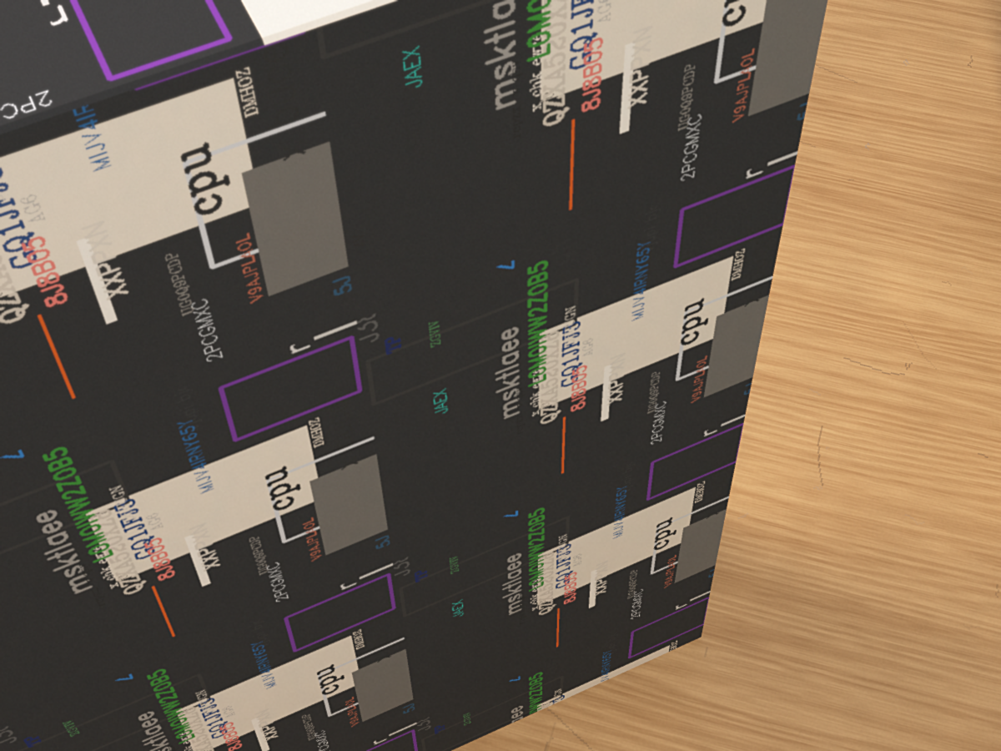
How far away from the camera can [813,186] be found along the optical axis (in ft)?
2.010

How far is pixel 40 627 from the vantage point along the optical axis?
33.7 cm

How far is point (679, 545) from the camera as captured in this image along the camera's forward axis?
0.448 meters

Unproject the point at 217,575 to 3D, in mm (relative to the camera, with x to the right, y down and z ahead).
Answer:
(-61, 43, 352)

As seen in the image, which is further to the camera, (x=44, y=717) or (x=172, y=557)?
(x=44, y=717)

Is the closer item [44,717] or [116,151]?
[116,151]

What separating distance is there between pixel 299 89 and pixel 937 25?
466 mm

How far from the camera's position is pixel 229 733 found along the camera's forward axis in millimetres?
414

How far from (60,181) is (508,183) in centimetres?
8.2

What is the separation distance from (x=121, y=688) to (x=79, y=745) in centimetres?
2.3

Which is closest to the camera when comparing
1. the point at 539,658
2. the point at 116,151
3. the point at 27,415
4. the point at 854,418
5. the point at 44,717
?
the point at 116,151

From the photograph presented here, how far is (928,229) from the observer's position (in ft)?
1.969

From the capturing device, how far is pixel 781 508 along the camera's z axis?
53.6 centimetres

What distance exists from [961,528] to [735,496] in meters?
0.073

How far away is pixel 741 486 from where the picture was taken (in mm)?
541

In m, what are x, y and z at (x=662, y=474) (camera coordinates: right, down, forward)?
(0.040, 0.025, 0.410)

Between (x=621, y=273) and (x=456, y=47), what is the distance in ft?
0.275

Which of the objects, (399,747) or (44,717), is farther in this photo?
(399,747)

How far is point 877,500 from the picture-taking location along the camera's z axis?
537mm

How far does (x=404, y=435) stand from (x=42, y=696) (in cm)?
10.0

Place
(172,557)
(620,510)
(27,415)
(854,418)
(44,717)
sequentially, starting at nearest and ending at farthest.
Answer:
(27,415)
(172,557)
(44,717)
(620,510)
(854,418)

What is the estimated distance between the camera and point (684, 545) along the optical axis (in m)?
0.450

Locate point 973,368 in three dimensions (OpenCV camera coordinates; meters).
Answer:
(0.162, -0.002, 0.566)
